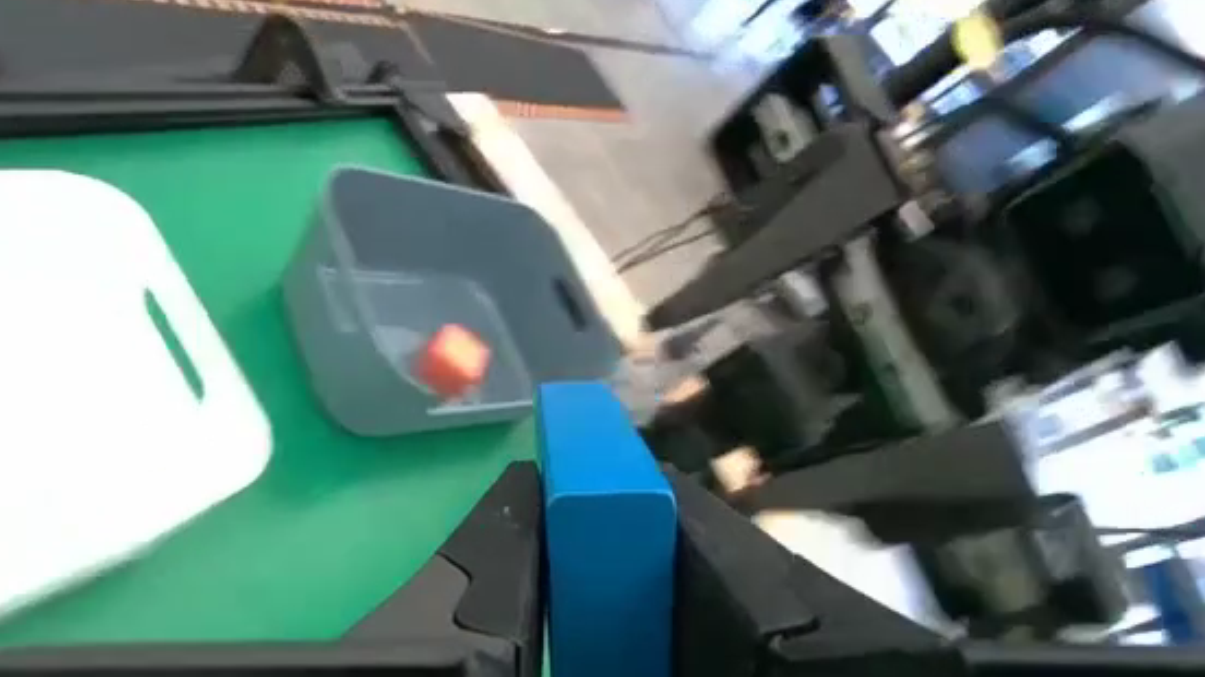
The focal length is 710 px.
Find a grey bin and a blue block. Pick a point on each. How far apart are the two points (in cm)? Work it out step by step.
Grey bin: at (474, 269), depth ≈ 50.5 cm
Blue block: at (603, 555), depth ≈ 7.5 cm
Gap in the image plane ≈ 10.7 cm
Depth gap = 50.5 - 7.5 = 43.0 cm
Distance = sqrt(gap in the image plane^2 + depth gap^2) = sqrt(10.7^2 + 43.0^2) = 44.3 cm
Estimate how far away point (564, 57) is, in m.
3.245
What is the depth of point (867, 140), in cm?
19.8
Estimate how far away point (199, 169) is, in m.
0.411
